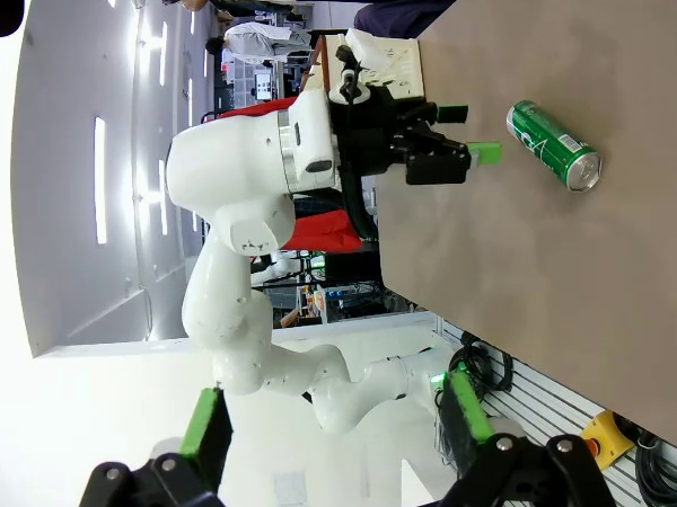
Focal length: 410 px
Operator: Where along the depth axis is the green can near 554,144, counting from the camera?
(A) 0.4 m
(B) 0.2 m
Robot: A
Operator: I need to know which of the surface at 384,321 and the surface at 643,468 is farther from the camera.
(A) the surface at 643,468
(B) the surface at 384,321
Robot: B
Operator: Can you tell me whether the surface at 159,156 or the surface at 579,312 is closer to the camera?
(A) the surface at 579,312
(B) the surface at 159,156
Robot: A
Operator: Estimate the camera's range to the surface at 203,377.
(A) 1.9 m
(B) 3.0 m
Robot: A
Operator: Of the two, the surface at 141,415 and the surface at 383,198, which one is farther back?
(A) the surface at 141,415
(B) the surface at 383,198
Robot: A
